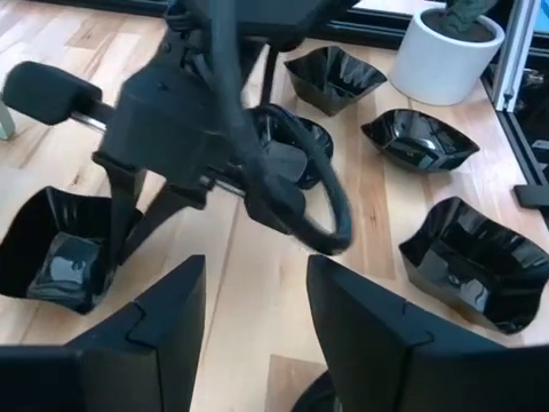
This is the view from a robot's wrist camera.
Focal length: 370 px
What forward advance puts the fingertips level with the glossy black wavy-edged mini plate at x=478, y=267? 0.168 metres more.
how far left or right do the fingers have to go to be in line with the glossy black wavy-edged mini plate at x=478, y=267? Close to 0.194 metres to the right.
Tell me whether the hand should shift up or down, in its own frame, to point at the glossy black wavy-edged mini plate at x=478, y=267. Move down.
